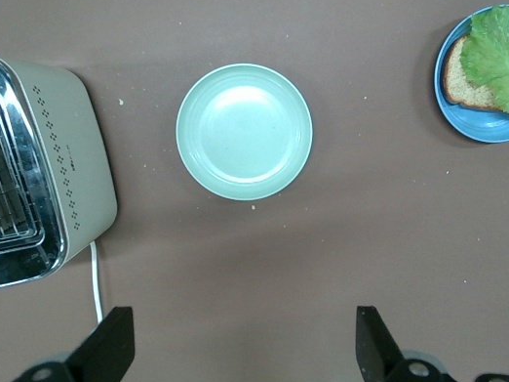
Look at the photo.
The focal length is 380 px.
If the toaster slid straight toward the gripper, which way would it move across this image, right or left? Right.
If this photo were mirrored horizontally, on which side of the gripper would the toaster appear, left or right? Right.
